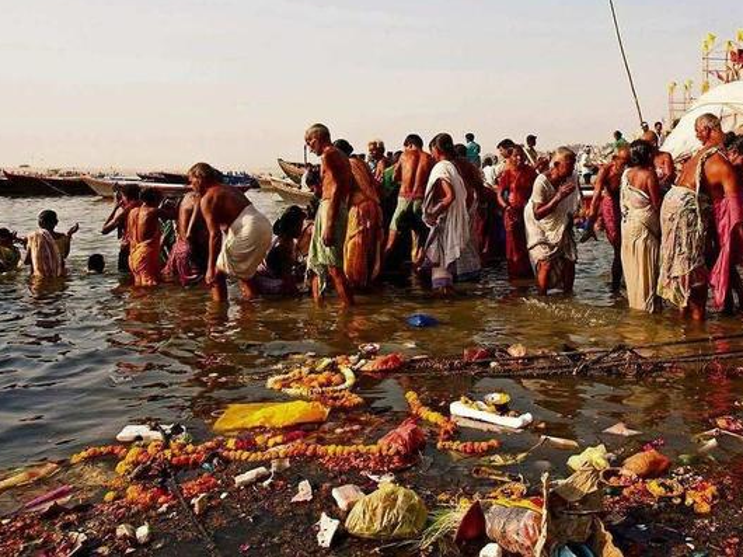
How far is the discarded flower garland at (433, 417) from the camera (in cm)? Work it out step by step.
Edges: (404, 393), (453, 436)
True span: about 35.6 cm
Apparent span = sqrt((453 - 404)^2 + (436 - 393)^2) = 65 px
Focal length: about 740 px
Distance = focal length * true span / apparent span = 740 * 35.6 / 65 = 405.3 cm
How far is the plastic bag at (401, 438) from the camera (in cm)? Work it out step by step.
Edges: (385, 454), (422, 427)
True span: about 22.1 cm
Apparent span = sqrt((422 - 385)^2 + (454 - 427)^2) = 46 px
Distance = focal length * true span / apparent span = 740 * 22.1 / 46 = 355.5 cm
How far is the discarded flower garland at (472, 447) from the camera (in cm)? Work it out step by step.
Edges: (436, 445), (500, 445)
True span: about 31.4 cm
Apparent span = 500 - 436 = 64 px
Distance = focal length * true span / apparent span = 740 * 31.4 / 64 = 363.1 cm
